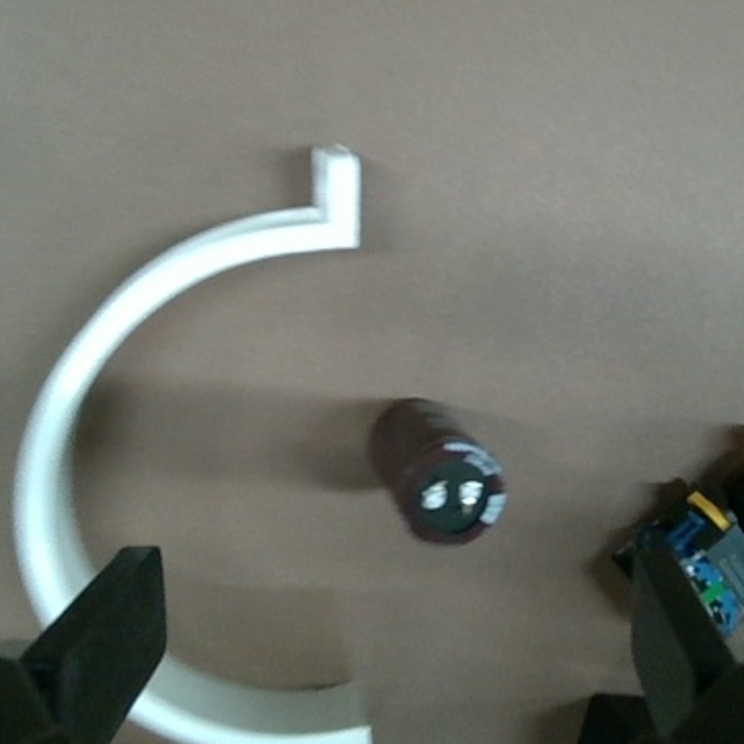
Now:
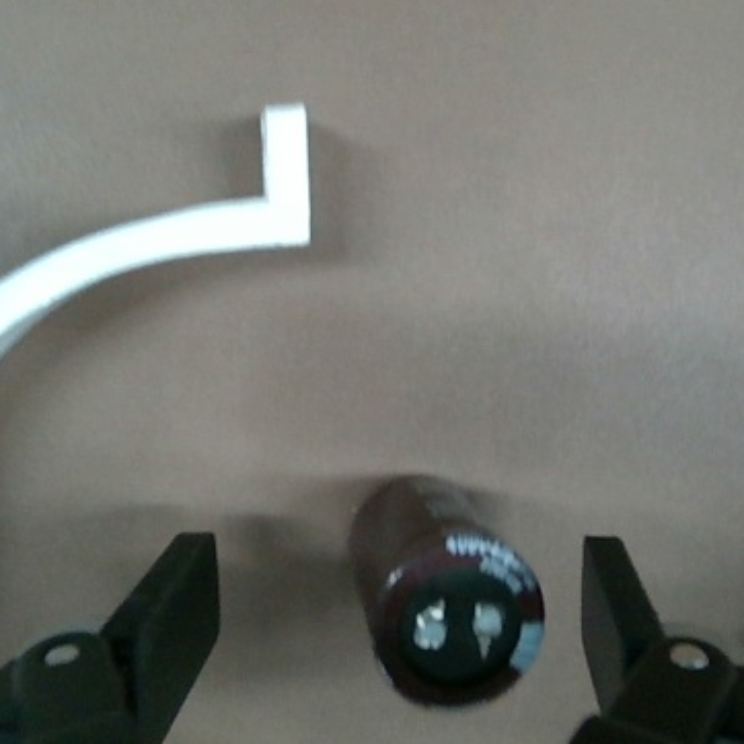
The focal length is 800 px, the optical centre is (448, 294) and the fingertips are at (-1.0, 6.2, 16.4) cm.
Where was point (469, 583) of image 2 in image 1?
[458, 470]
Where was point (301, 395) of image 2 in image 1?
[339, 344]
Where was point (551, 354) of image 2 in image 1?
[511, 316]
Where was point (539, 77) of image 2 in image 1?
[511, 120]
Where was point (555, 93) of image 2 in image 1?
[522, 132]
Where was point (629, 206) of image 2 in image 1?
[569, 212]
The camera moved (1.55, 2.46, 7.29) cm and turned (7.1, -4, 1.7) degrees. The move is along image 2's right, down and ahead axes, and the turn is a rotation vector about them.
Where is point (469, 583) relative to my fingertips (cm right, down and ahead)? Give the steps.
In image 1: (458, 470)
Lens distortion: small
Without the rotation = (458, 470) rotated by (-7.1, 4, -1.7) degrees = (522, 577)
Disparity in x = 522 - 469 = 53 px
Pixels from centre = 522 - 448 = 74 px
Depth = (focal length * move right - pixels from centre * move ahead) / disparity = (800 * 1.55 - 74 * 7.29) / 53 = (1240 - 539.46) / 53 = 700.54 / 53 = 13.2 cm
Right of the camera = (x - centre x) * depth / focal length = (469 - 448) * 13.2 / 800 = 0.3 cm
Down from the camera = (y - centre y) * depth / focal length = (583 - 294) * 13.2 / 800 = 4.8 cm
Offset = (right, down, depth) - fingertips = (0.3, 4.8, 13.2) - (-1.0, 6.2, 16.4) = (1.3, -1.4, -3.2) cm
Between the fingers? maybe
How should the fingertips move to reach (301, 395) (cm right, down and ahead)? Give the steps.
In image 1: (339, 344)
Lens distortion: small
Without the rotation = (339, 344) rotated by (-7.1, 4, -1.7) degrees = (397, 447)
Disparity in x = 397 - 301 = 96 px
Pixels from centre = 397 - 448 = -51 px
Depth = (focal length * move right - pixels from centre * move ahead) / disparity = (800 * 1.55 - (-51) * 7.29) / 96 = (1240 - (-371.79)) / 96 = 1611.79 / 96 = 16.8 cm
Right of the camera = (x - centre x) * depth / focal length = (301 - 448) * 16.8 / 800 = -3.1 cm
Down from the camera = (y - centre y) * depth / focal length = (395 - 294) * 16.8 / 800 = 2.1 cm
Offset = (right, down, depth) - fingertips = (-3.1, 2.1, 16.8) - (-1.0, 6.2, 16.4) = (-2.1, -4.1, 0.4) cm
Between the fingers? no
